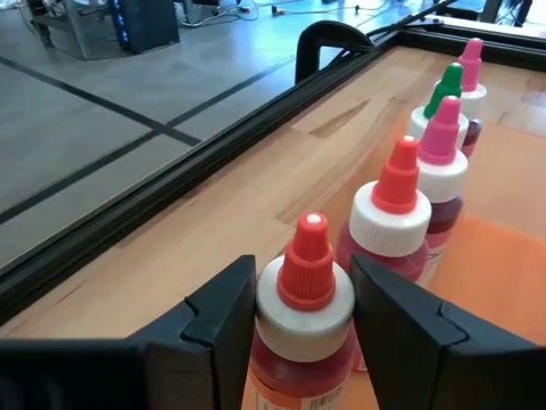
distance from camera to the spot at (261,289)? 0.097 metres
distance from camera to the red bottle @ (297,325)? 0.091 metres
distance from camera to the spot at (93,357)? 0.034 metres
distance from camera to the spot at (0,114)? 2.187 metres
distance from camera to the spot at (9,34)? 3.370 metres
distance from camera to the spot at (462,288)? 0.218 metres
